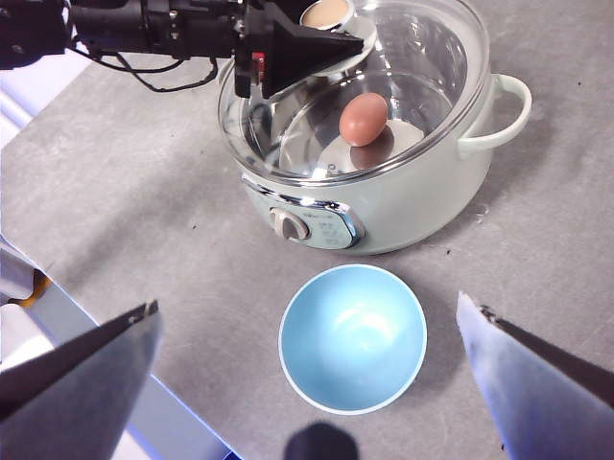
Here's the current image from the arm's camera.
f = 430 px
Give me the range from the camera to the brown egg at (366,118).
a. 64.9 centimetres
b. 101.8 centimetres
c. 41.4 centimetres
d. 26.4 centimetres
c
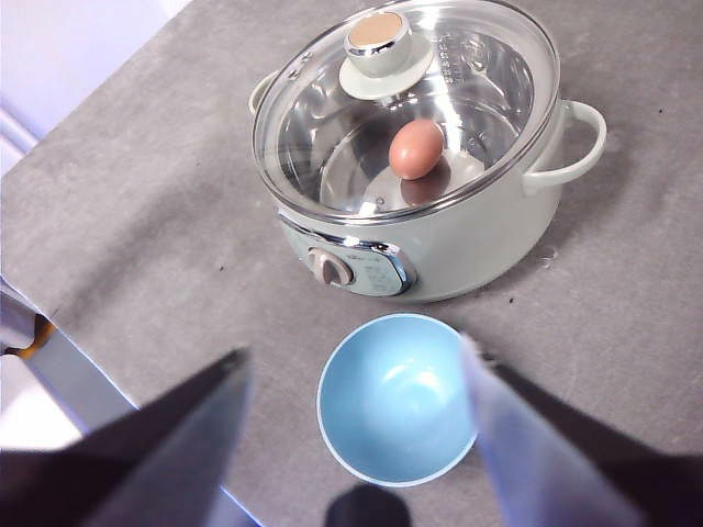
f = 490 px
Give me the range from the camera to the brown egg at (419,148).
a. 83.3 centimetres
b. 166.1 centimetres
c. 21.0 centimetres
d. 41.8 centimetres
d
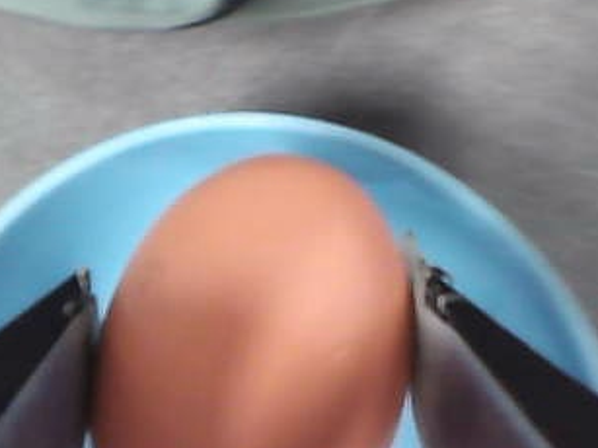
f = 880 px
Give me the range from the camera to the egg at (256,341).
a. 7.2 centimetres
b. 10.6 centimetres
b
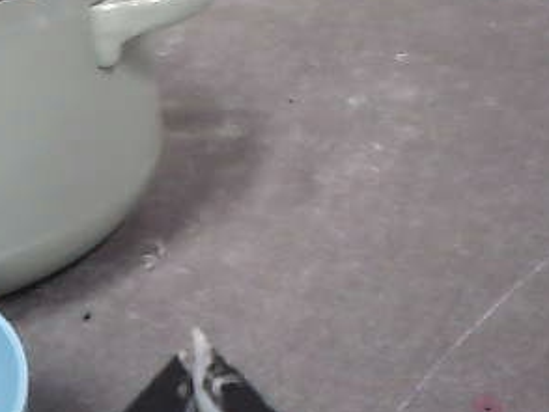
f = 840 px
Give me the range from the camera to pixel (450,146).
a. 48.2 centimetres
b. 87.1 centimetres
a
